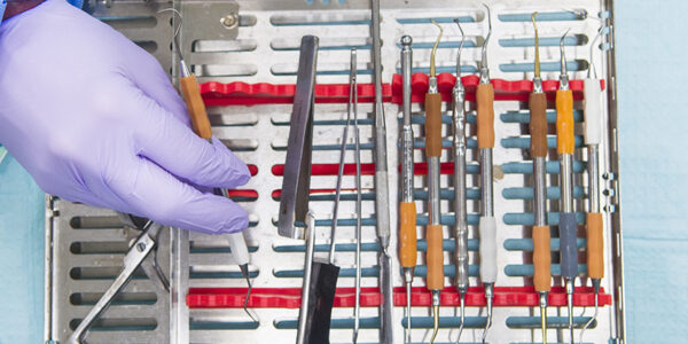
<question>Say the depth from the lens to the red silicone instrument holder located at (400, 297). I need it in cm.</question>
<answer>The depth is 43.9 centimetres.</answer>
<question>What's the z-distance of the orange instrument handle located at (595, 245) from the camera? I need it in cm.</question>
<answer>About 43.6 centimetres.</answer>
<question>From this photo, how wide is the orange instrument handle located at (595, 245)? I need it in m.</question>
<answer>I'd estimate 0.008 metres.</answer>
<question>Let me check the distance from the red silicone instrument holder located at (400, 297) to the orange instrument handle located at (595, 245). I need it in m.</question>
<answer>Looks like 0.103 metres.</answer>
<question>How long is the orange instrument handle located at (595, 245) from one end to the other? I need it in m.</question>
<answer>0.034 metres.</answer>
